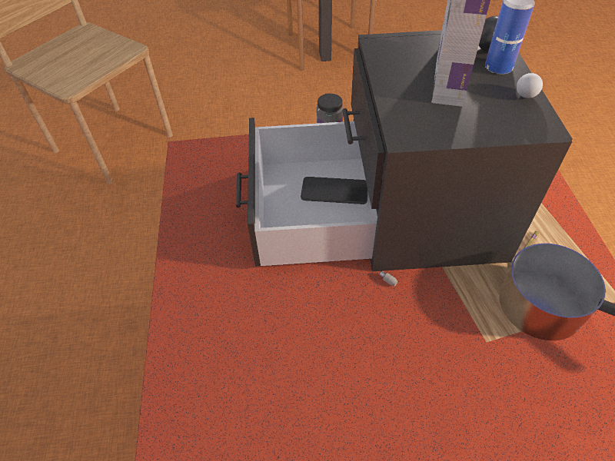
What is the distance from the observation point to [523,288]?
40.71 inches

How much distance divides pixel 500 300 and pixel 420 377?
247mm

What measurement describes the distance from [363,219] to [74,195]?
5.045 feet

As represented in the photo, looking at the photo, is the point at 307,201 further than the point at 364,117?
Yes

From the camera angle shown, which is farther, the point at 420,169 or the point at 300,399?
the point at 300,399

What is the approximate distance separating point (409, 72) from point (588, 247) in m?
0.571

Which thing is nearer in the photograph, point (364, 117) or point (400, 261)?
point (364, 117)

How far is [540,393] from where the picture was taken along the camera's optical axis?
2.943 feet

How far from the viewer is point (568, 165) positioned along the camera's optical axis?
7.234 feet

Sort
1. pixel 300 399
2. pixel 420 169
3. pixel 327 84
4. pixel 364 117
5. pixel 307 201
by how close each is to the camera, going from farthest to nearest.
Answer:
pixel 327 84 > pixel 307 201 > pixel 364 117 > pixel 300 399 > pixel 420 169

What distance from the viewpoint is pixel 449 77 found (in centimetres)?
84.6

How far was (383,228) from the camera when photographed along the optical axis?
0.962 metres

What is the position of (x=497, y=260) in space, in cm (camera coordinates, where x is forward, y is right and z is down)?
(107.4, 41.4, 6.6)

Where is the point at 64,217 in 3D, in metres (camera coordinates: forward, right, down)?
(2.082, -1.024, -0.057)

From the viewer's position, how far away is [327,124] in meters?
1.187

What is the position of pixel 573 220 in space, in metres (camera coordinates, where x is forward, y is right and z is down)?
(1.154, 0.622, -0.024)

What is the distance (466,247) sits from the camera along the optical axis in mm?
1027

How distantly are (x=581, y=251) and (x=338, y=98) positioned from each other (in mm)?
674

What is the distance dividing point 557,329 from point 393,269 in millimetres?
335

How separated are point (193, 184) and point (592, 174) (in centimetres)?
179.3

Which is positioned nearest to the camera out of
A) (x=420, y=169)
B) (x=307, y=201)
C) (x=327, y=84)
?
(x=420, y=169)

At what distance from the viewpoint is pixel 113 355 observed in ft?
5.501

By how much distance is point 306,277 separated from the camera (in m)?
1.070
